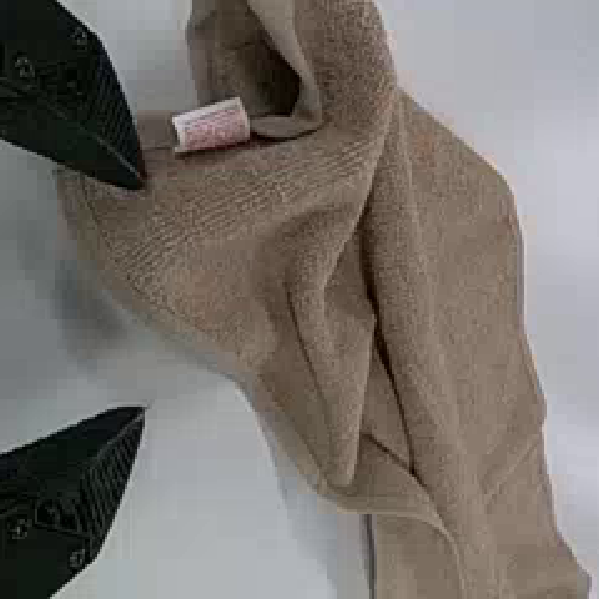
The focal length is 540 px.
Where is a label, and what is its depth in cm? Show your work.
Location: (213, 128)
Edges: (177, 138), (246, 117)
Size in pixels = √((246 − 177)² + (138 − 117)²) = 72 px
True size ≈ 2.7 cm
Distance from the camera = focal length × true size ÷ size in pixels = 540 × 2.7 ÷ 72 = 20.2 cm
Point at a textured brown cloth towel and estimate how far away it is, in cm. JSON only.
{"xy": [308, 250], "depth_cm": 23.0}
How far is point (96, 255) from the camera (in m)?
0.186
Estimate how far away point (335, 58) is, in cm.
19.7
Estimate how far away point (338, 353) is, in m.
0.256
